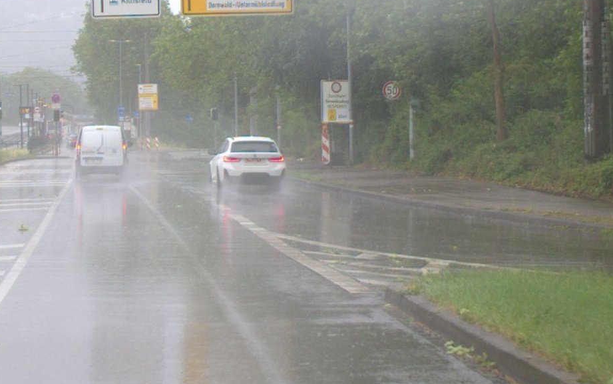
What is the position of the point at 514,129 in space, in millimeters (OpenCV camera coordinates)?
(5781, -1738, 63921)

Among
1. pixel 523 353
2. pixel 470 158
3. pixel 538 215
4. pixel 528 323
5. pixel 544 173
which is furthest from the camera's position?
pixel 470 158

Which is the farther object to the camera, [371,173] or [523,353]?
[371,173]

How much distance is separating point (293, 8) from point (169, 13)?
13.1 ft

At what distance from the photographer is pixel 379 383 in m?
73.9

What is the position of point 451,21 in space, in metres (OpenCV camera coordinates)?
(4.38, -5.11, 69.24)

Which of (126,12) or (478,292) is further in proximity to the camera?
(126,12)

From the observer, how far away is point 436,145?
7428 centimetres

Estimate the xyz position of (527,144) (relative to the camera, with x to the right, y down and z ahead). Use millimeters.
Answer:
(5873, -1260, 61157)

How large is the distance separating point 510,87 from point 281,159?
11.2 meters

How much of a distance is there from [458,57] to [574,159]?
17.5 metres

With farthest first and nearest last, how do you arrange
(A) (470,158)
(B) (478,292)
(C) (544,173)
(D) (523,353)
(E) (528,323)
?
1. (A) (470,158)
2. (C) (544,173)
3. (B) (478,292)
4. (E) (528,323)
5. (D) (523,353)

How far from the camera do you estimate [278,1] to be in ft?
243

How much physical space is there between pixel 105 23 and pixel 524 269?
52977mm

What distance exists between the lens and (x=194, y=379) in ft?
243

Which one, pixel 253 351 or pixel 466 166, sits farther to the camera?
pixel 253 351

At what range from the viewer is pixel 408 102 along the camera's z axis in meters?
74.8

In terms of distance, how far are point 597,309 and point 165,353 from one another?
57.0 metres

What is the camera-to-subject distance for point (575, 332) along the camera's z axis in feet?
50.5

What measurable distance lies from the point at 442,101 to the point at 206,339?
10.9m

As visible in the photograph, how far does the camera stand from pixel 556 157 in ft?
182

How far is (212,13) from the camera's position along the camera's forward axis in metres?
73.9

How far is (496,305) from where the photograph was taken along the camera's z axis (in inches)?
673
